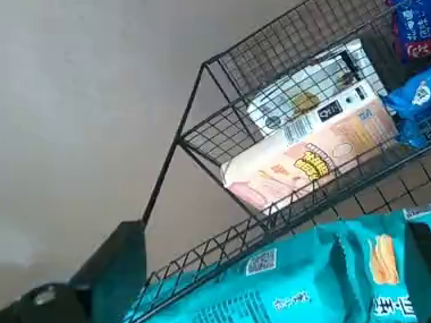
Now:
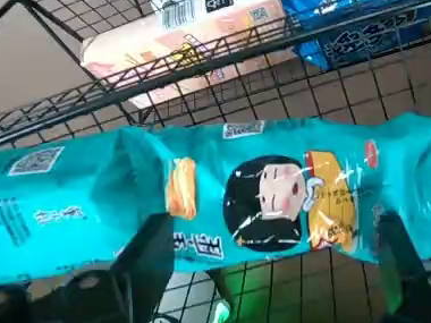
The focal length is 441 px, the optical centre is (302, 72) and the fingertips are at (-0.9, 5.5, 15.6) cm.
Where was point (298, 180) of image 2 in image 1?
out of view
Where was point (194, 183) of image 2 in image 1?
[394, 254]
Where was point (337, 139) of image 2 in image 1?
out of view
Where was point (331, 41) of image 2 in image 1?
out of view
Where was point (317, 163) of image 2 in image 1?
out of view
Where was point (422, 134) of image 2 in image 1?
out of view
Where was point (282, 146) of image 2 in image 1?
out of view
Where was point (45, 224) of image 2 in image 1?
[281, 311]
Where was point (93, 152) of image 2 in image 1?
[303, 247]
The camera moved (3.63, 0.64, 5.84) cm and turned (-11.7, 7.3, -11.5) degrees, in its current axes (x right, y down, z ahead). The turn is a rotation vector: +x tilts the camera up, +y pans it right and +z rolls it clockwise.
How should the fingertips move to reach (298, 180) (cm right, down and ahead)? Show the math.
Same point in image 1: out of view, so can't triangulate
Depth ≈ 14.4 cm
Right of the camera = (x - centre x) × depth / focal length = (298 - 302) × 14.4 / 441 = -0.1 cm
Down from the camera = (y - centre y) × depth / focal length = (180 - 72) × 14.4 / 441 = 3.5 cm
From the fingertips = (right, down, depth) - fingertips = (-0.1, 3.5, 14.4) - (-0.9, 5.5, 15.6) = (0.8, -2.0, -1.2) cm
Between the fingers? no
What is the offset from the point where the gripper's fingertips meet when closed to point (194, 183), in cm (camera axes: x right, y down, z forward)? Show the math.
Same point in image 1: (394, 254)
Lens distortion: small
Corrected for the turn = (394, 254) rotated by (11.7, -7.3, 11.5) degrees = (306, 162)
Shift in x = 306 - 194 = 112 px
Pixels from centre = 306 - 302 = 4 px
Depth = (focal length × move right - pixels from centre × move ahead) / shift = (441 × 3.63 - 4 × 5.84) / 112 = (1600.83 - 23.36) / 112 = 1577.47 / 112 = 14.1 cm
Right of the camera = (x - centre x) × depth / focal length = (194 - 302) × 14.1 / 441 = -3.5 cm
Down from the camera = (y - centre y) × depth / focal length = (183 - 72) × 14.1 / 441 = 3.5 cm
From the fingertips = (right, down, depth) - fingertips = (-3.5, 3.5, 14.1) - (-0.9, 5.5, 15.6) = (-2.6, -2.0, -1.5) cm
Between the fingers? no
